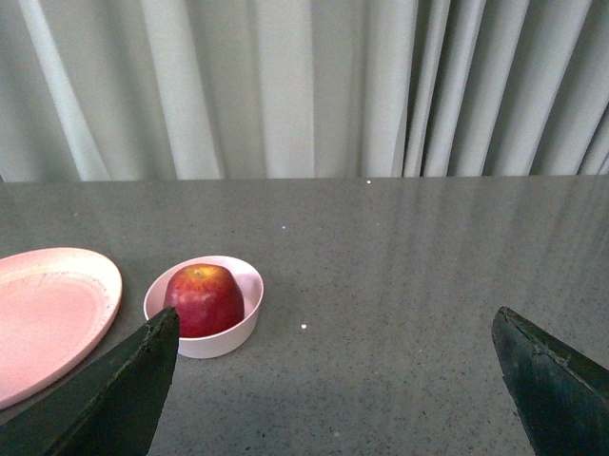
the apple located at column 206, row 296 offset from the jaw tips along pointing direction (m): 0.197
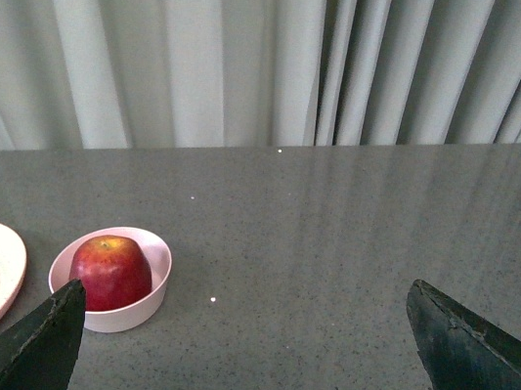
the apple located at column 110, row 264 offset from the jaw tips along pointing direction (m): 0.199
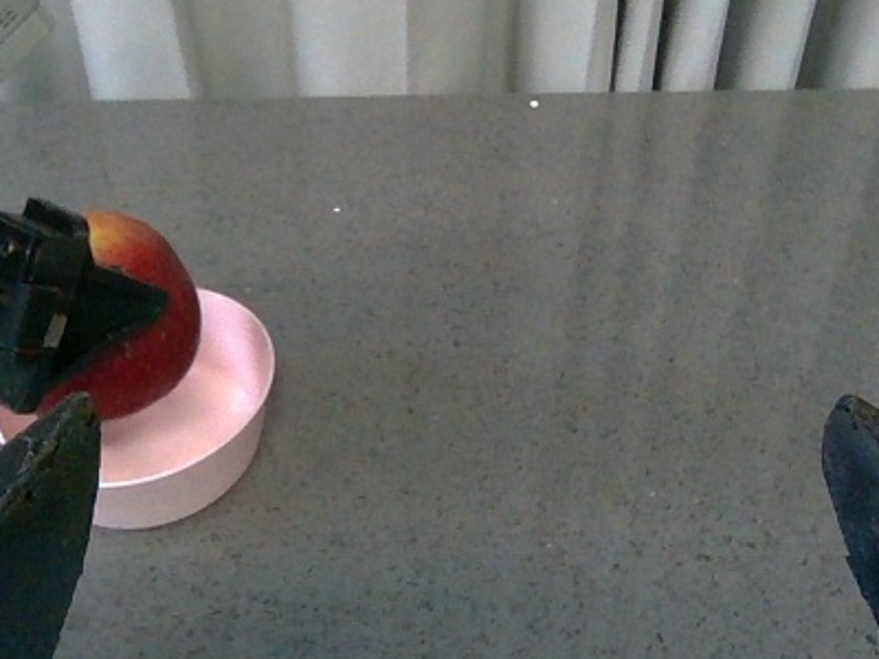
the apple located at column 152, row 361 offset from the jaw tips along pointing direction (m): 0.203
